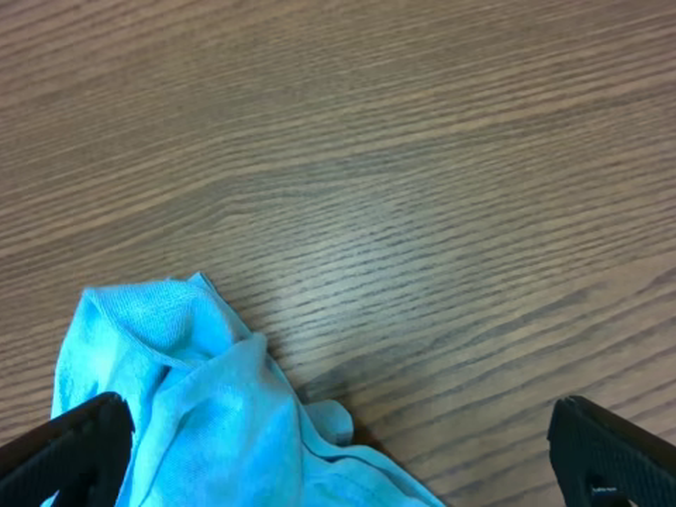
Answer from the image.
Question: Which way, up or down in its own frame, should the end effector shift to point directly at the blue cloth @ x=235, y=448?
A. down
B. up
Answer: A. down

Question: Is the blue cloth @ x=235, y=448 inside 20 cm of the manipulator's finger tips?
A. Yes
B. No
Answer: A. Yes

